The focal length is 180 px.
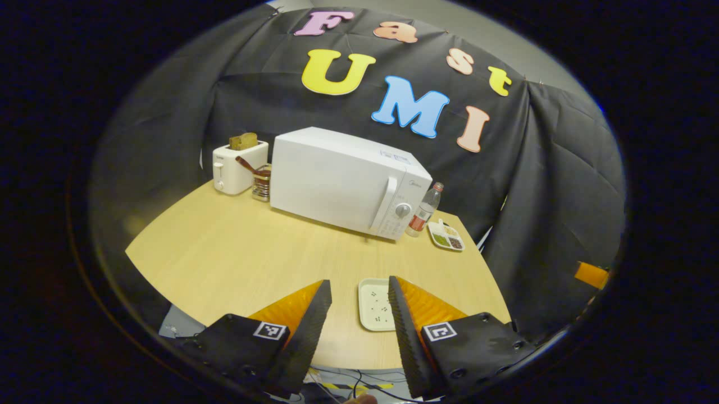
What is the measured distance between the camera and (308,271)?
0.41 meters

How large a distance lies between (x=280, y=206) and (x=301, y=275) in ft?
0.91

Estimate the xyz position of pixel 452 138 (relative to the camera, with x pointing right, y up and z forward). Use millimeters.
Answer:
(545, 447, 876)

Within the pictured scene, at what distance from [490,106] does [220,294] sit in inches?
61.89

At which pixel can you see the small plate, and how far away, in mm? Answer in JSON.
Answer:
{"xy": [375, 296], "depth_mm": 390}

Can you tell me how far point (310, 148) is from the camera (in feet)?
1.49

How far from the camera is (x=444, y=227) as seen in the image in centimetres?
75.0

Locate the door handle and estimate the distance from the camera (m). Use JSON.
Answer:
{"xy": [387, 202], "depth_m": 0.488}

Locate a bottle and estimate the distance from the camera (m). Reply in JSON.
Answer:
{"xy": [425, 208], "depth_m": 0.588}

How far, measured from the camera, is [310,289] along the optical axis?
0.391 ft

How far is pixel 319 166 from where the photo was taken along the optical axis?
1.564ft

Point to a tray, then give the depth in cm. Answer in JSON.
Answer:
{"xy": [446, 237], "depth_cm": 68.6}

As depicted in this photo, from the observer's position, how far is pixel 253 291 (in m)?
0.31

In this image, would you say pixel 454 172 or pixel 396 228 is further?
pixel 454 172

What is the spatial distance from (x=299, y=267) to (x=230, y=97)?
1.02 m

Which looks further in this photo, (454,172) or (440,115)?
(454,172)

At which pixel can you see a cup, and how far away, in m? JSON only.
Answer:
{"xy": [260, 182], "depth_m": 0.545}

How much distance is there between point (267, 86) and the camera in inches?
24.80

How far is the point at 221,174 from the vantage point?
1.609 ft

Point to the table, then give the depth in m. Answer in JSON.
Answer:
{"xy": [236, 253], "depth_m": 0.379}

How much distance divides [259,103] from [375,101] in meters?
0.61

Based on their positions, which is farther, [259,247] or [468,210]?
[468,210]

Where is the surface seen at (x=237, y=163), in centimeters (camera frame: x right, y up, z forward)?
(-41.4, 16.5, 49.8)
